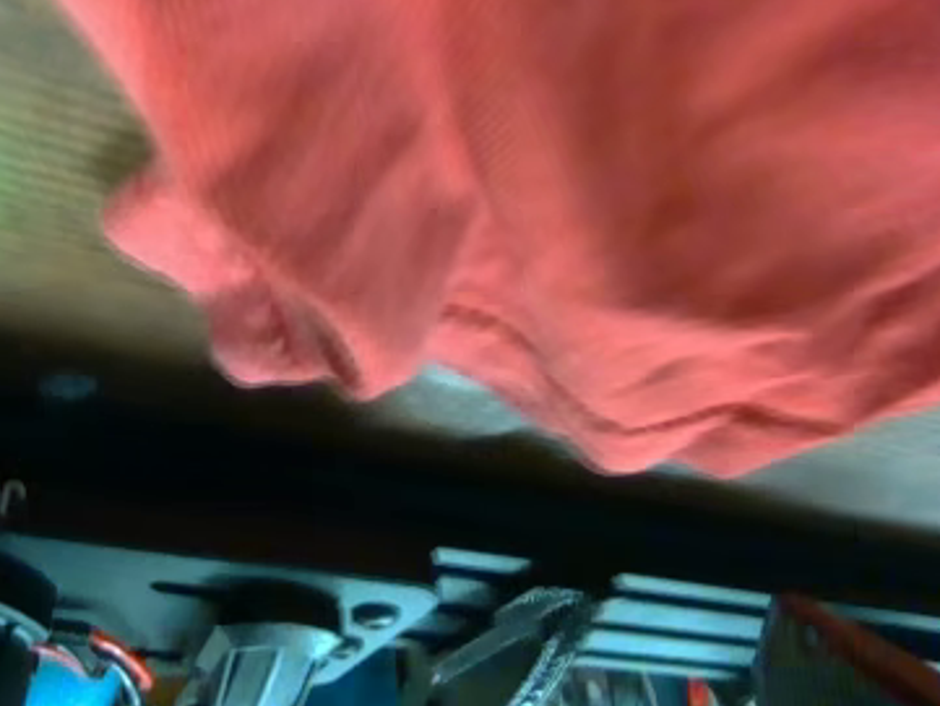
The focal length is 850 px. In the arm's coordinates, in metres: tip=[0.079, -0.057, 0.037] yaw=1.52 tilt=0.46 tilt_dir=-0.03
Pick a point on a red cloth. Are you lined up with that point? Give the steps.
Red cloth: pixel (686, 149)
Spot straight below the gripper: (345, 287)
Gap right in the picture ≈ 0.038 m
Gap up in the picture ≈ 0.033 m
Picture right, in the arm's axes = (cos(yaw), sin(yaw)) = (cos(1.52), sin(1.52)) = (0.051, 0.999)
Picture up, in the arm's axes = (-sin(yaw), cos(yaw)) = (-0.999, 0.051)
Move = gap right × picture right + gap up × picture up = 0.038 × (0.051, 0.999) + 0.033 × (-0.999, 0.051) = (-0.031, 0.040) m
Target = tip + move = (0.079, -0.057) + (-0.031, 0.040) = (0.048, -0.017) m
Length of the move = √((-0.031)² + 0.040²) = 0.051 m
Lined up (within 0.02 m)? 0.051 ≥ 0.02, so no
